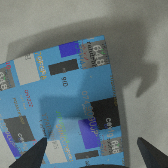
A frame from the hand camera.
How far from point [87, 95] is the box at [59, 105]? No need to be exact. 3 centimetres
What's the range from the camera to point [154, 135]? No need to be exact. 19 centimetres
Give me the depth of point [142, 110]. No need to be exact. 18 centimetres
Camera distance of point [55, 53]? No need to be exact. 12 centimetres
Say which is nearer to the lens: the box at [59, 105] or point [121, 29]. the box at [59, 105]
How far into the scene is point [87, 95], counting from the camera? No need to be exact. 12 centimetres
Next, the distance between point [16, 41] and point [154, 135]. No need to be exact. 24 centimetres
